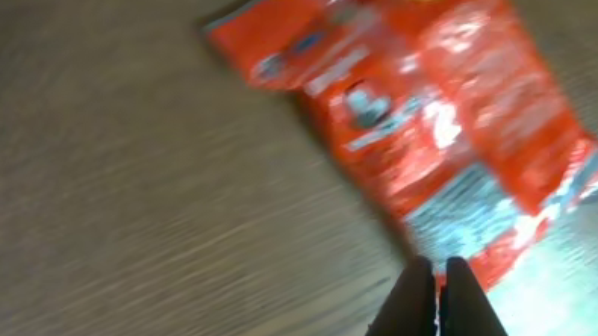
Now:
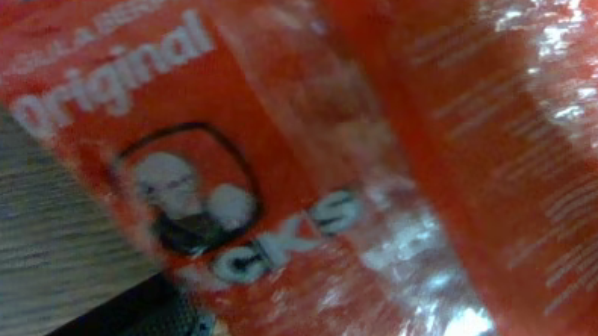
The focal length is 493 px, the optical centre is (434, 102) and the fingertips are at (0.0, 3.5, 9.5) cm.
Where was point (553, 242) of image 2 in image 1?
[502, 116]
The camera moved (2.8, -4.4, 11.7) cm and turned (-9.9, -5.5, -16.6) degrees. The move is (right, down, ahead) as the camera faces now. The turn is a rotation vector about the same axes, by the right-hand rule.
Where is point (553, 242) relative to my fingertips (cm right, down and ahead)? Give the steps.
In image 1: (502, 116)
Lens distortion: small
Corrected for the turn = (502, 116) rotated by (9.9, 5.5, 16.6) degrees = (556, 57)
Shift in y = 57 - 242 = -185 px
Pixels from centre = 57 - 102 = -45 px
Depth = (focal length * move down - pixels from centre * move ahead) / shift = (493 * (-4.4) - (-45) * 11.7) / (-185) = (-2169.2 - (-526.5)) / (-185) = -1642.7 / (-185) = 8.9 cm
Right of the camera = (x - centre x) * depth / focal length = (553 - 434) * 8.9 / 493 = 2.1 cm
Down from the camera = (y - centre y) * depth / focal length = (242 - 102) * 8.9 / 493 = 2.5 cm
Offset = (right, down, depth) - fingertips = (2.1, 2.5, 8.9) - (0.0, 3.5, 9.5) = (2.1, -1.0, -0.6) cm
Would the fingertips close on that exact spot? maybe
